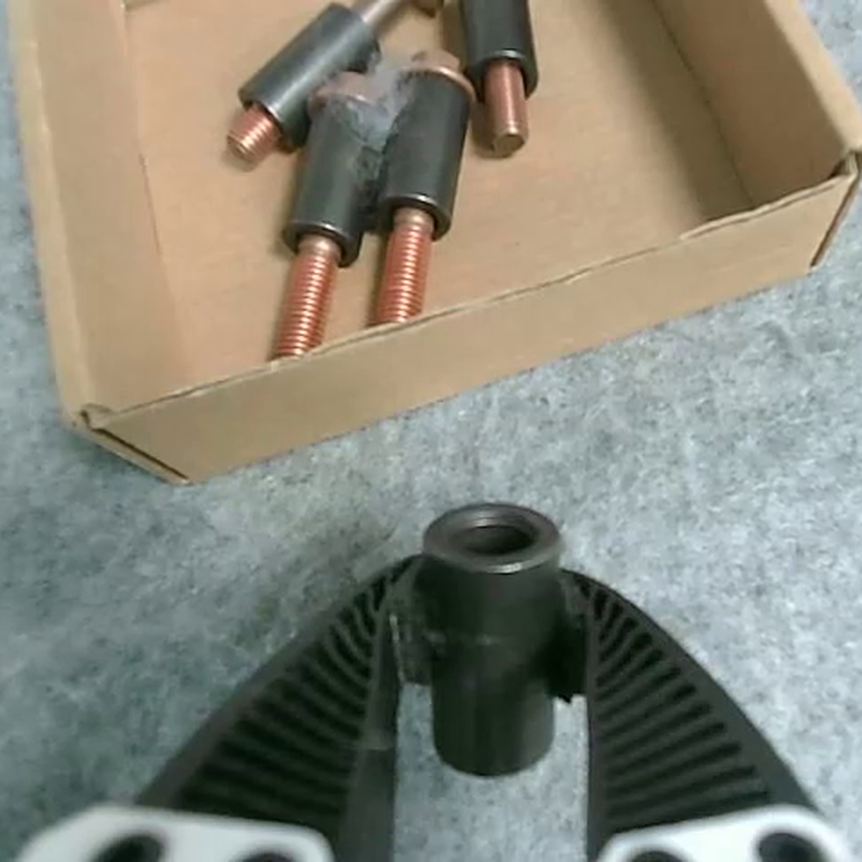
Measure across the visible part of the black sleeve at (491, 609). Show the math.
Physical size ≈ 4.0 cm
Edges: (491, 503), (491, 776)
Size in pixels = 776 - 503 = 273 px
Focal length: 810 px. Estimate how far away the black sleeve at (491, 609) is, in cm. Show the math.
Depth = focal length * physical size / size in pixels = 810 * 4.0 / 273 = 11.9 cm
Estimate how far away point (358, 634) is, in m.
0.107
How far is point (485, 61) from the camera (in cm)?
19.3
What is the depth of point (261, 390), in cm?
14.8
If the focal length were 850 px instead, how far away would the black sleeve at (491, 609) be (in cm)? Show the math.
Depth = focal length * physical size / size in pixels = 850 * 4.0 / 273 = 12.5 cm
